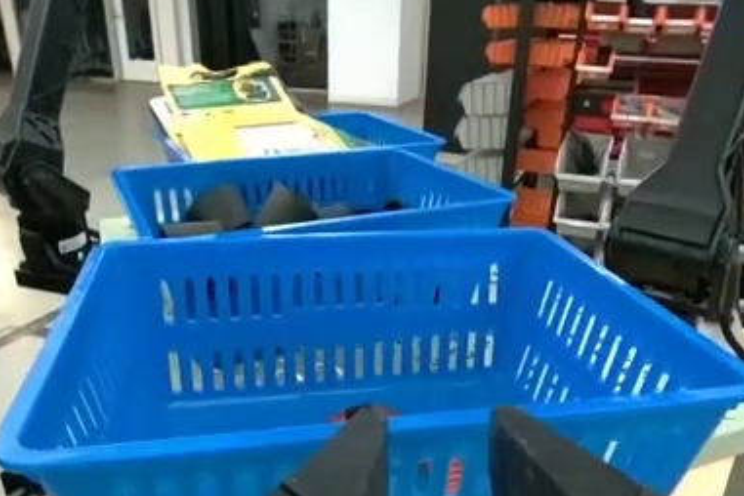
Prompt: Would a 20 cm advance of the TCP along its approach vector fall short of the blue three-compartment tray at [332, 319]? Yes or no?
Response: no

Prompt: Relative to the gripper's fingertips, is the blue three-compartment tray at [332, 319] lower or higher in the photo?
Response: higher

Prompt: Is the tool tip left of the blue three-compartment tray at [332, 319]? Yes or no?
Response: no

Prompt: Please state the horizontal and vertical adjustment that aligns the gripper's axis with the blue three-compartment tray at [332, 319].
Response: left 2.5 cm, then down 2.0 cm

